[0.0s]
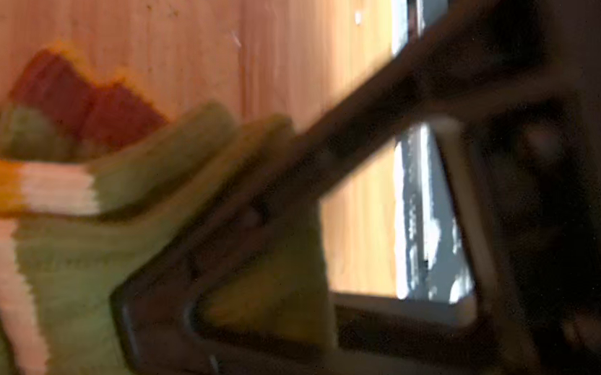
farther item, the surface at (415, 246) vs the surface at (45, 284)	the surface at (415, 246)
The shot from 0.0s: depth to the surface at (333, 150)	6.9cm
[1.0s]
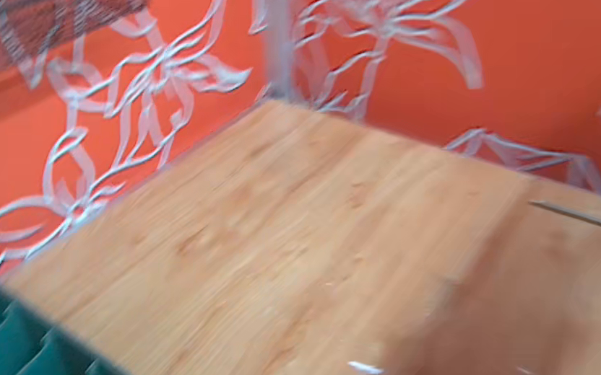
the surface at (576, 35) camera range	66.6cm
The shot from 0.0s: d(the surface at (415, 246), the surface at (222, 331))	12.1cm
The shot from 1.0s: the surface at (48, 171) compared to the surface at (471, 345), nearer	the surface at (471, 345)
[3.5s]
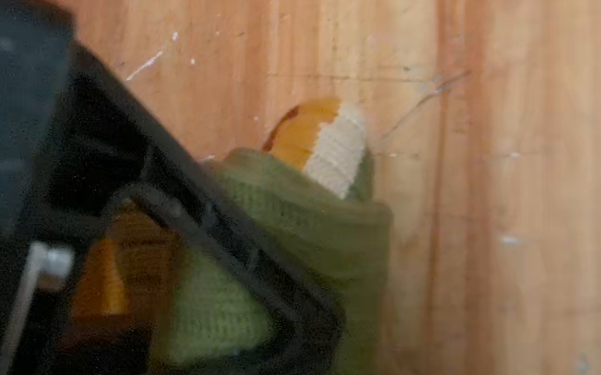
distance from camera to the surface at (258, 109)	15.2cm
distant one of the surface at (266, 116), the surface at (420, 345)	the surface at (266, 116)
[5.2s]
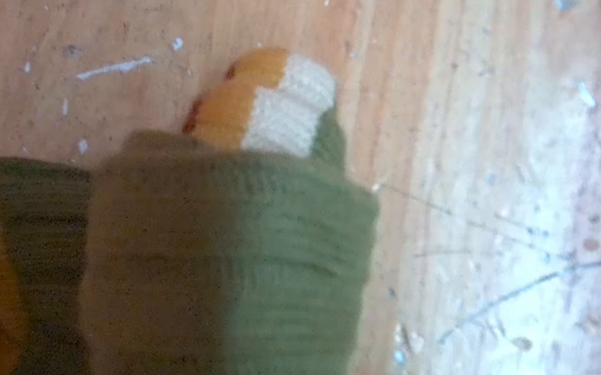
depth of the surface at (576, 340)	11.0cm
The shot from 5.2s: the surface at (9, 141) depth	12.0cm
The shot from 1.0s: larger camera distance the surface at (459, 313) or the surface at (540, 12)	the surface at (540, 12)
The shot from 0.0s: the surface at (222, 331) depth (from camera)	8.5cm
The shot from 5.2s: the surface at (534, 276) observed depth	11.2cm
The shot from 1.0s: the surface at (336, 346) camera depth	49.4cm
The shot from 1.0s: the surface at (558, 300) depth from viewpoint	53.8cm
